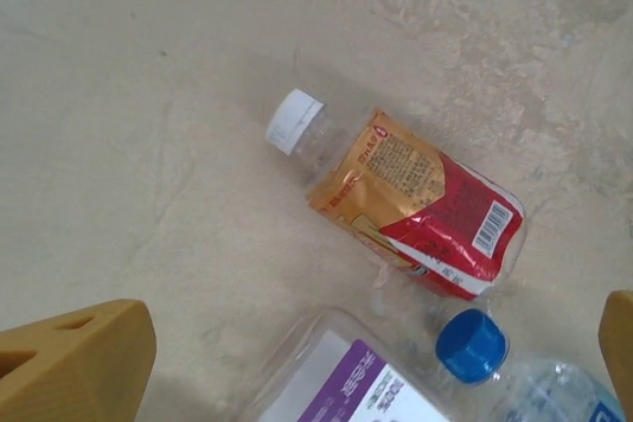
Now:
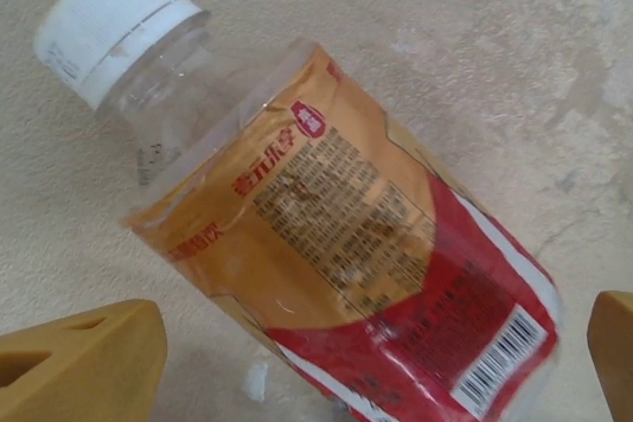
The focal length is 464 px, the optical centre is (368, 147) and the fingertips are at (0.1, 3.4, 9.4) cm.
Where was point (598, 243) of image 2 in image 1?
[572, 209]
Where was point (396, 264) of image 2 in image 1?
[430, 184]
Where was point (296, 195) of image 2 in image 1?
[382, 160]
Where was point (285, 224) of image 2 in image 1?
[380, 172]
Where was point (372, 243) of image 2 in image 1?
[418, 176]
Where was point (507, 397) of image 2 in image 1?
[502, 249]
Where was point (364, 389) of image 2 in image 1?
[431, 251]
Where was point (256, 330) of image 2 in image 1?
[375, 232]
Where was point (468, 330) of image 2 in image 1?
[472, 212]
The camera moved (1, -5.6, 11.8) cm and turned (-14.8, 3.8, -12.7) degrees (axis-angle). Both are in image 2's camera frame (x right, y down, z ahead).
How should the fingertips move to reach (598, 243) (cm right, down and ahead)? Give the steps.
In image 1: (572, 209)
Lens distortion: small
Without the rotation = (572, 209) rotated by (14.8, -3.8, 12.7) degrees = (529, 128)
Disparity in y = 128 - 243 = -115 px
Pixels from centre = 128 - 147 = -19 px
Depth = (focal length * move down - pixels from centre * move ahead) / disparity = (464 * (-5.6) - (-19) * 11.8) / (-115) = (-2598.4 - (-224.2)) / (-115) = -2374.2 / (-115) = 20.6 cm
Right of the camera = (x - centre x) * depth / focal length = (598 - 368) * 20.6 / 464 = 10.2 cm
Down from the camera = (y - centre y) * depth / focal length = (243 - 147) * 20.6 / 464 = 4.3 cm
Offset = (right, down, depth) - fingertips = (10.2, 4.3, 20.6) - (0.1, 3.4, 9.4) = (10.1, 0.9, 11.2) cm
Between the fingers? no
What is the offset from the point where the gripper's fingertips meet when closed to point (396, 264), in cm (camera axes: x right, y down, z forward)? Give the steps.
In image 1: (430, 184)
Lens distortion: small
Without the rotation = (430, 184) rotated by (14.8, -3.8, 12.7) degrees = (403, 74)
Disparity in y = 74 - 264 = -190 px
Pixels from centre = 74 - 147 = -73 px
Depth = (focal length * move down - pixels from centre * move ahead) / disparity = (464 * (-5.6) - (-73) * 11.8) / (-190) = (-2598.4 - (-861.4)) / (-190) = -1737 / (-190) = 9.1 cm
Right of the camera = (x - centre x) * depth / focal length = (396 - 368) * 9.1 / 464 = 0.5 cm
Down from the camera = (y - centre y) * depth / focal length = (264 - 147) * 9.1 / 464 = 2.3 cm
Offset = (right, down, depth) - fingertips = (0.5, 2.3, 9.1) - (0.1, 3.4, 9.4) = (0.4, -1.1, -0.3) cm
Between the fingers? maybe
